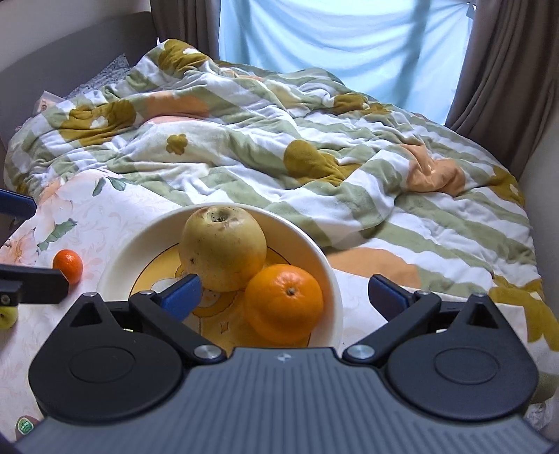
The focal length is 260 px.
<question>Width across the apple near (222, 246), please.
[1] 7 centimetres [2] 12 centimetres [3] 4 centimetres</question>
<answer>[1] 7 centimetres</answer>
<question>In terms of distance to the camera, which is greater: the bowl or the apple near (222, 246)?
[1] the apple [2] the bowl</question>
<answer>[2] the bowl</answer>
